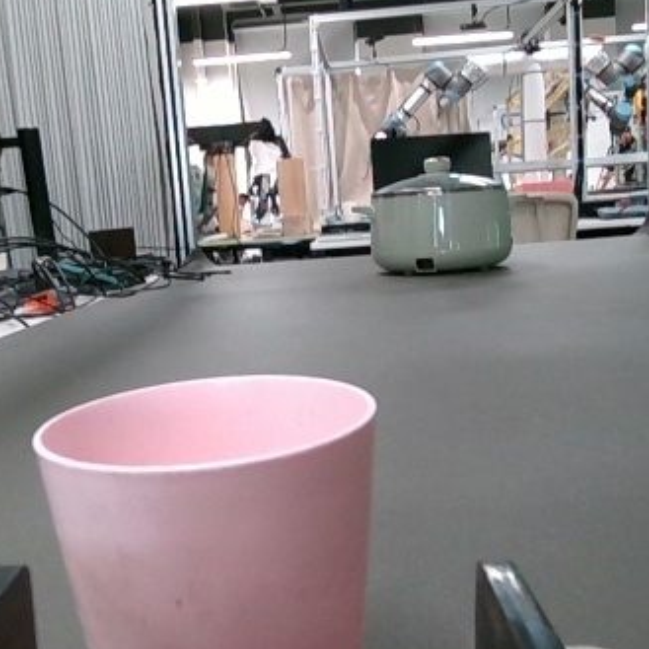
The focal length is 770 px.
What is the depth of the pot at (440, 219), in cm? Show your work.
True span ≈ 23.6 cm
Edge pixels: (371, 221), (510, 208)
Span in the image = sqrt((510 - 371)^2 + (221 - 208)^2) = 140 px
Depth = focal length * true span / span in the image = 770 * 23.6 / 140 = 129.8 cm
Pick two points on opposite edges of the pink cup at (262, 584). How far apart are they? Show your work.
True span ≈ 6.2 cm
Edge pixels: (72, 584), (365, 584)
Span in the image = 365 - 72 = 293 px
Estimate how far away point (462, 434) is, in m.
0.406
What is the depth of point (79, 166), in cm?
308.0
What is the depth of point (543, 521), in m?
0.291
